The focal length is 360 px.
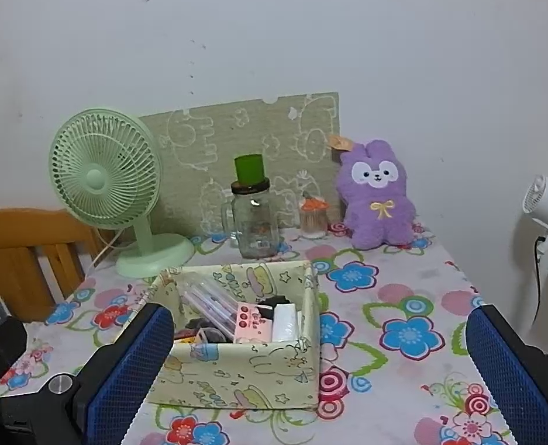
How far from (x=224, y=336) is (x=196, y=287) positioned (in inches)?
2.76

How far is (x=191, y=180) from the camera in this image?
0.777 metres

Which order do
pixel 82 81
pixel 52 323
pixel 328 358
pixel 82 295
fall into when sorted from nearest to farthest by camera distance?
pixel 328 358
pixel 52 323
pixel 82 295
pixel 82 81

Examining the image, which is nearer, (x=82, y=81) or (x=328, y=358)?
(x=328, y=358)

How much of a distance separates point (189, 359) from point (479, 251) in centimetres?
76.7

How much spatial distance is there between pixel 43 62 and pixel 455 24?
95.4 centimetres

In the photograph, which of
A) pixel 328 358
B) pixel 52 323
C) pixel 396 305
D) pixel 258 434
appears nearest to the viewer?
pixel 258 434

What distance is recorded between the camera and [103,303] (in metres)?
0.577

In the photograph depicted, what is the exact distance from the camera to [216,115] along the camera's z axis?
2.372 feet

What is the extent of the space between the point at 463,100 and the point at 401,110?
148mm

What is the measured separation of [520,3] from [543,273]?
0.635 metres

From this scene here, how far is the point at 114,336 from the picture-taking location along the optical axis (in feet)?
1.607

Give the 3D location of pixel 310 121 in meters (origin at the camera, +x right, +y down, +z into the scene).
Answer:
(0.073, -0.206, 0.716)

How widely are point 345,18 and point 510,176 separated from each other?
534 millimetres

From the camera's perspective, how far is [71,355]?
44.5 centimetres

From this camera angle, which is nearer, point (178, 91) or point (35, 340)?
point (35, 340)

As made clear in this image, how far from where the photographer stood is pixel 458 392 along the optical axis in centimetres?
30.8

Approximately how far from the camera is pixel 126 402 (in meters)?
0.082

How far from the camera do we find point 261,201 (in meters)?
0.643

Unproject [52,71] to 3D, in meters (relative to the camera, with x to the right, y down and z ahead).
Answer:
(-0.542, -0.346, 0.690)

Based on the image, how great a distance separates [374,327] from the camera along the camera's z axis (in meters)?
0.439

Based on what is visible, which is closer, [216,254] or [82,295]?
[82,295]

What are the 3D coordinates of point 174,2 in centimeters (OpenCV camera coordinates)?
(-22.2, -45.1, 63.1)
